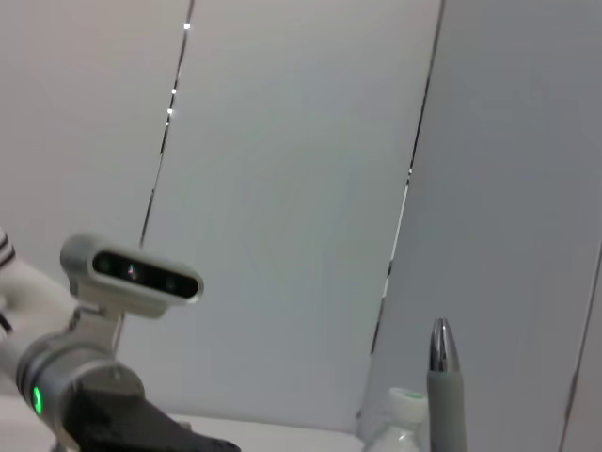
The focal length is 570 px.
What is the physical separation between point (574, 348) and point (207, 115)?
56.7 centimetres

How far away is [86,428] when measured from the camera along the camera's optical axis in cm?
34.0

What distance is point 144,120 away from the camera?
0.808 m

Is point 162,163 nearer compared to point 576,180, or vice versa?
point 576,180

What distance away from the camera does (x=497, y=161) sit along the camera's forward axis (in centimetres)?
76.5

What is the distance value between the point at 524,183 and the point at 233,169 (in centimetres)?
40.7

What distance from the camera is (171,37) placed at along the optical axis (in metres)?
0.816

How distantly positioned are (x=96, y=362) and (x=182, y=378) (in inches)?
19.39

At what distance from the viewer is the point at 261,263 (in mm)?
877

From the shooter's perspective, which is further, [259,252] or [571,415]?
[259,252]

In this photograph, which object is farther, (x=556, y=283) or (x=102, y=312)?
(x=556, y=283)

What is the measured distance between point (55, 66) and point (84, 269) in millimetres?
486

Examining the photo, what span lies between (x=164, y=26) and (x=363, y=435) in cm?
69.2

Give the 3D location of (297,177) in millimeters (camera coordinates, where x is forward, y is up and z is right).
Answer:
(888, 78, -15)

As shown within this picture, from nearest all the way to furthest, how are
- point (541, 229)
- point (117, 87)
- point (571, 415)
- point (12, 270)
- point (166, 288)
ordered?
point (166, 288) → point (12, 270) → point (571, 415) → point (541, 229) → point (117, 87)

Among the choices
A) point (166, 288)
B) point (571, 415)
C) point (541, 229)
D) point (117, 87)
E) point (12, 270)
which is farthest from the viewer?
point (117, 87)

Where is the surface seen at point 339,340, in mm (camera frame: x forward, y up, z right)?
(929, -184, 52)

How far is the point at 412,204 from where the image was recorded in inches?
36.54

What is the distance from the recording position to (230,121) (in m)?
0.849

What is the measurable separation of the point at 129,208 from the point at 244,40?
11.80 inches

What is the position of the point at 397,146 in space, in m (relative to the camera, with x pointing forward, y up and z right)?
(0.942, 0.134, 0.149)

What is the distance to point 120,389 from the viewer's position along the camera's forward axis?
37.1 cm

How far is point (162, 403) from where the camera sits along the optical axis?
842 mm
